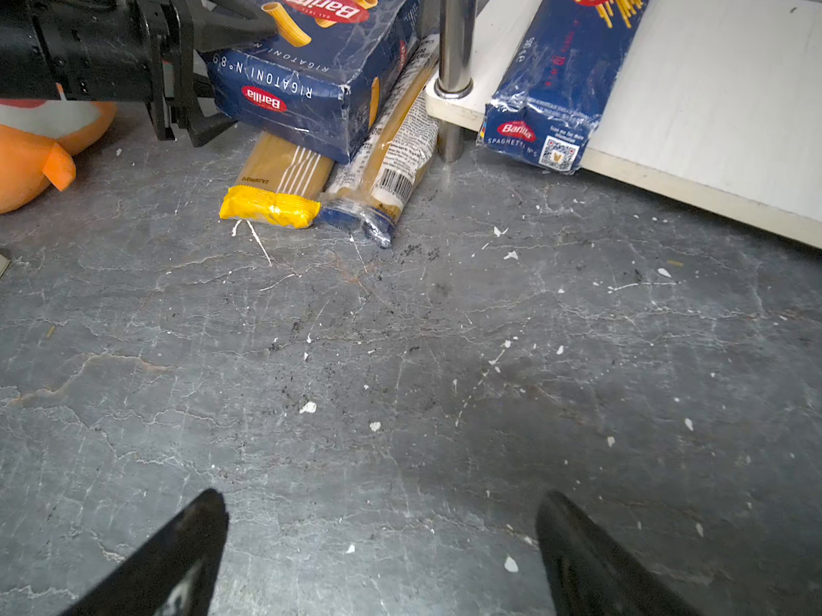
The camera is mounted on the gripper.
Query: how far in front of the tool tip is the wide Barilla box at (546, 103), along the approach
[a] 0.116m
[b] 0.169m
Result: b
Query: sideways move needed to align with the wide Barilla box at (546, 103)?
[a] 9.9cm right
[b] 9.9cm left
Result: a
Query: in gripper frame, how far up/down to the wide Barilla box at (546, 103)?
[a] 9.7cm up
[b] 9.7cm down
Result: a
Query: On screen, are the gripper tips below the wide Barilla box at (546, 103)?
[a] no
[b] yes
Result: b
